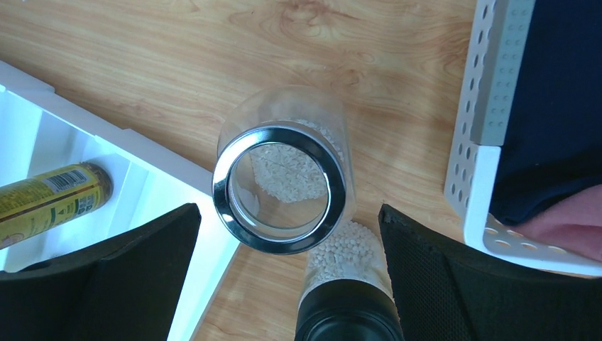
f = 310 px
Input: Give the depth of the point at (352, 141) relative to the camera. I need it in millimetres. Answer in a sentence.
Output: Looking through the camera, the point at (352, 141) is about 247 millimetres away.
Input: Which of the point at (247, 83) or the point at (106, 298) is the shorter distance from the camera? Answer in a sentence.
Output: Between the point at (247, 83) and the point at (106, 298), the lens is nearest to the point at (106, 298).
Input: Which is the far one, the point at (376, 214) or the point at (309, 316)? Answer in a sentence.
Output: Of the two, the point at (376, 214) and the point at (309, 316), the farther is the point at (376, 214).
